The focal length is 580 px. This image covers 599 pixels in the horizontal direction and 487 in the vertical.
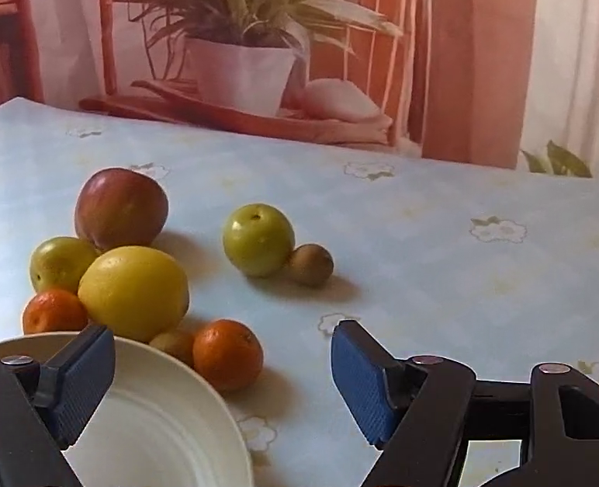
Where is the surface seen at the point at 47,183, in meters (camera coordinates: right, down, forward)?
(-0.229, -0.053, 0.494)

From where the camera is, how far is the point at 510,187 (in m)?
0.49

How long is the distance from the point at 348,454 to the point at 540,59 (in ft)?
1.49

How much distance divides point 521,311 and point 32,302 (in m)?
0.30

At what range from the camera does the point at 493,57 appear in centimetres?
55.8

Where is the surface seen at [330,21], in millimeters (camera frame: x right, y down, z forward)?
(36, -233, 583)

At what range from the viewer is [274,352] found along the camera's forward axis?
1.079 ft

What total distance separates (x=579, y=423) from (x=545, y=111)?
0.56 m

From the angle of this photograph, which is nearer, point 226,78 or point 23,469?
point 23,469

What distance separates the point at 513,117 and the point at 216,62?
34.8 cm

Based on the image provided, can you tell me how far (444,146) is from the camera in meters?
0.63

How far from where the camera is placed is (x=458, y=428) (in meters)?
0.08

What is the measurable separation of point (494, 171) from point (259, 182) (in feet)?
0.71

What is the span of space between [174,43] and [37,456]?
2.193 ft

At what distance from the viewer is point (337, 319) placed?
353 millimetres

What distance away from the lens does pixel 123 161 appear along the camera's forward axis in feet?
1.74

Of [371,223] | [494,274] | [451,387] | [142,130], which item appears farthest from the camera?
[142,130]

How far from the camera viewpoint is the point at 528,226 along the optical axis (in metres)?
0.43

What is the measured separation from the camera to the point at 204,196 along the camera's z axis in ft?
1.56

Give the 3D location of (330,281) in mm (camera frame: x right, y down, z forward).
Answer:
(21, 25, 383)

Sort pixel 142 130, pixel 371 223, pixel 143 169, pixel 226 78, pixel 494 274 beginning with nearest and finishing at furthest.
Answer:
pixel 494 274 → pixel 371 223 → pixel 143 169 → pixel 142 130 → pixel 226 78

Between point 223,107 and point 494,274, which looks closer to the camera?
point 494,274

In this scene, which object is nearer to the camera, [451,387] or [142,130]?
[451,387]
